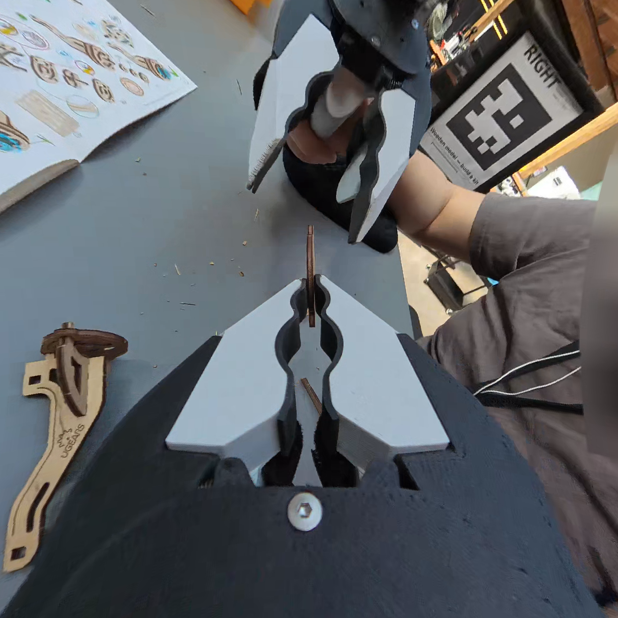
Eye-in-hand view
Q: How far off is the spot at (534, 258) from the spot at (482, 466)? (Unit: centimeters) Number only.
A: 42.4
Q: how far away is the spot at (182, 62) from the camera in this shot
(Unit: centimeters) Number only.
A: 26.2
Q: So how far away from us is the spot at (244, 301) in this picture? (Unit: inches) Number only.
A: 8.2
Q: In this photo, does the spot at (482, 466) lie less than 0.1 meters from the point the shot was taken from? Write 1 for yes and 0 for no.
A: 1
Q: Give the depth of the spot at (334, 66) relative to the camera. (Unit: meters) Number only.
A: 0.156
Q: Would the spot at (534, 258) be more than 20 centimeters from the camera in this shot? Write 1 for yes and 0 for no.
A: 1
